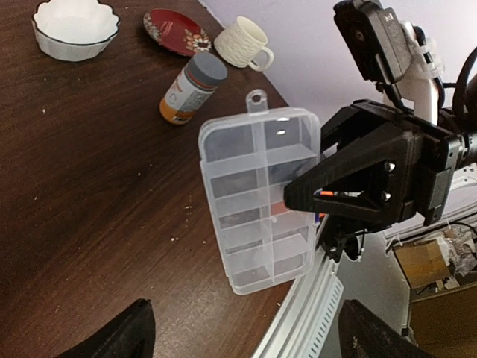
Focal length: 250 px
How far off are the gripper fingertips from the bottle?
271 mm

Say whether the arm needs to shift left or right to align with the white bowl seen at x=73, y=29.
left

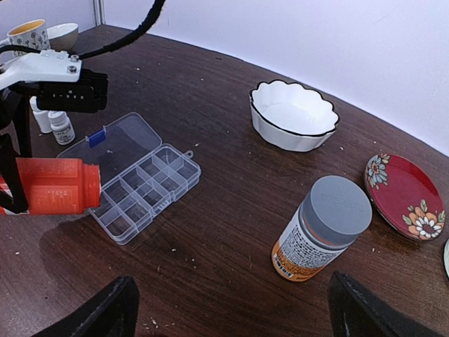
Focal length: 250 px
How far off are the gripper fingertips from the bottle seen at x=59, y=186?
174 mm

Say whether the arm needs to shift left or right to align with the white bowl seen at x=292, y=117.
right

